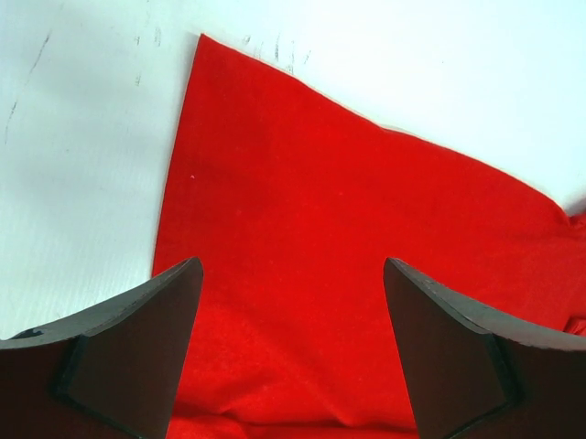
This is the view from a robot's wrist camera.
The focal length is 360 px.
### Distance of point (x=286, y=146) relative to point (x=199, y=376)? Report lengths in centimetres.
16 centimetres

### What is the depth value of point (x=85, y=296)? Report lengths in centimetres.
Maybe 20 centimetres.

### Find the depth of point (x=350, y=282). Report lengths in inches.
Approximately 10 inches.

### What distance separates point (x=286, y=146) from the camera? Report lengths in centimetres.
Close to 23 centimetres.

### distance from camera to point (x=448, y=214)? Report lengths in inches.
11 inches from the camera.

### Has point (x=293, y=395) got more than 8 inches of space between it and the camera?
Yes.

